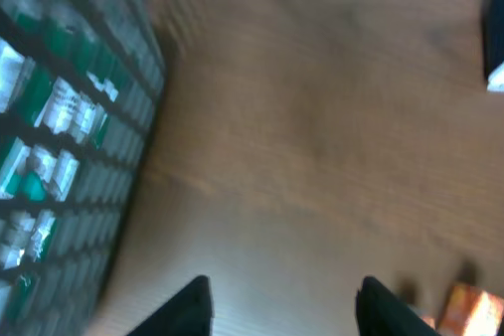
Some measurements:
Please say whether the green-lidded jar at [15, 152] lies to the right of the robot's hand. no
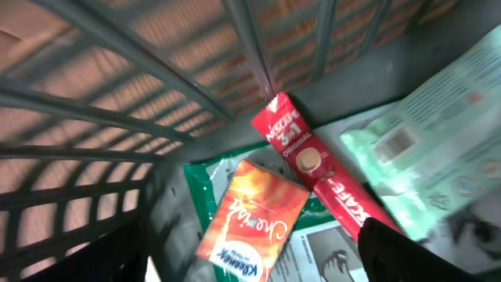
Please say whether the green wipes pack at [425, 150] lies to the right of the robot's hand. yes
